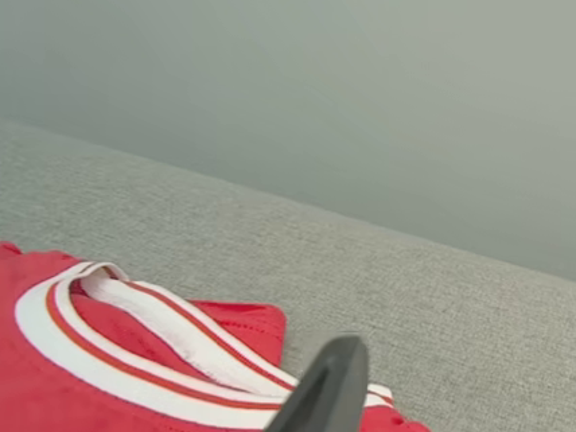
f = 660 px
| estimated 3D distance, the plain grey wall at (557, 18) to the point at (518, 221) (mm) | 176 |
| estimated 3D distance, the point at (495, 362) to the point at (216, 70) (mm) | 443 |
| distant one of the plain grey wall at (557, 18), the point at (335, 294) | plain grey wall at (557, 18) |
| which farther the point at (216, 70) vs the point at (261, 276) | point at (216, 70) |
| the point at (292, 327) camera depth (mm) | 318 |
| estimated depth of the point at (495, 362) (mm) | 294 |
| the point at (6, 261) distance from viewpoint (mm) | 313 |
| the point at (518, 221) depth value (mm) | 553 |
